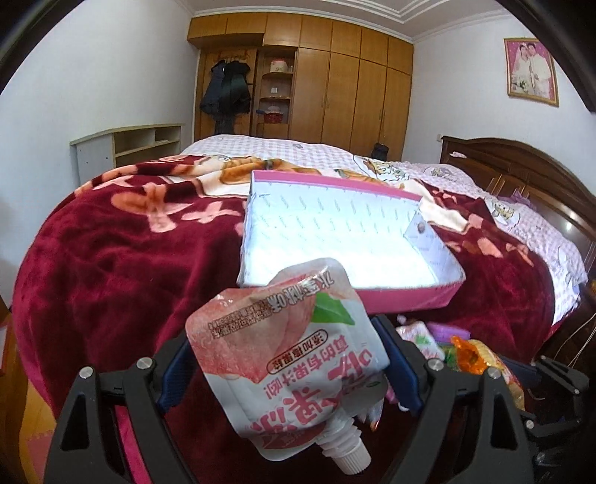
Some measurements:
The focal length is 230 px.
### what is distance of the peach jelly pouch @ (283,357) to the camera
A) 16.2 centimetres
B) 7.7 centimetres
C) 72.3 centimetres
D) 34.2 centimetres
B

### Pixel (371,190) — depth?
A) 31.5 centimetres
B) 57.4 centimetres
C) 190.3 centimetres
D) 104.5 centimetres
A

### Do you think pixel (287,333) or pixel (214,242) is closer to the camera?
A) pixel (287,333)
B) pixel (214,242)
A

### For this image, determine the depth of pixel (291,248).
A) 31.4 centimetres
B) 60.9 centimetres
A

